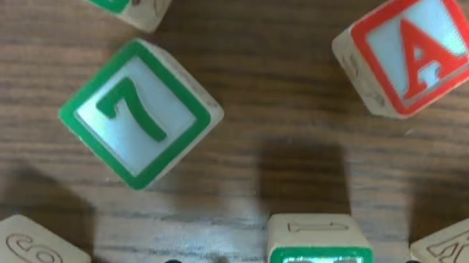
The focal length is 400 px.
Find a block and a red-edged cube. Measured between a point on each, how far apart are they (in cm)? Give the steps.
Block: at (142, 113), depth ≈ 10.4 cm
Red-edged cube: at (409, 50), depth ≈ 10.7 cm
Gap across the image ≈ 7.3 cm
Depth gap = 10.7 − 10.4 = 0.3 cm
Distance = √(gap across the image² + depth gap²) = √(7.3² + 0.3²) = 7.3 cm
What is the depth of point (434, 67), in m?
0.107
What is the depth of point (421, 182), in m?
0.142
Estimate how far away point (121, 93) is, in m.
0.103
